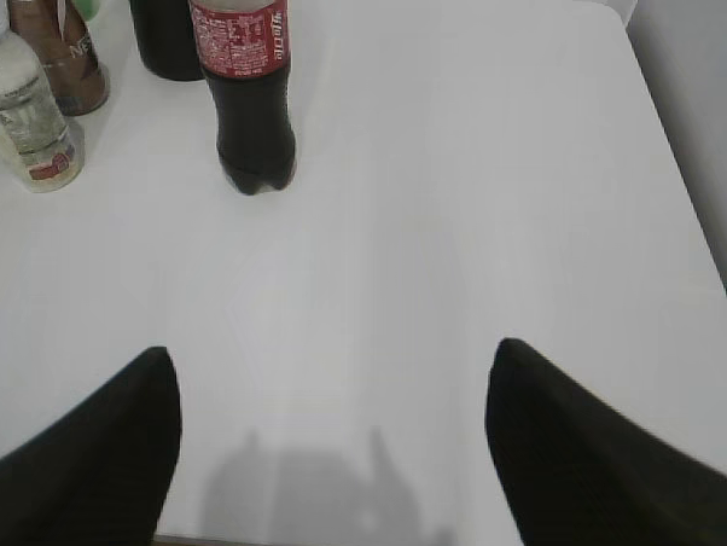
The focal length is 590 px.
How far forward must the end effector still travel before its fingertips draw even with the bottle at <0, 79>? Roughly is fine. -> 29 centimeters
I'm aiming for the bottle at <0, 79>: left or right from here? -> Left
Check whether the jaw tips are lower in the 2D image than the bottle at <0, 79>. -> Yes
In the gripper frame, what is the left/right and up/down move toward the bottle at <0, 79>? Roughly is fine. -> Left by 20 centimeters / up by 3 centimeters
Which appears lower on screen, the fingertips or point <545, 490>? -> Point <545, 490>
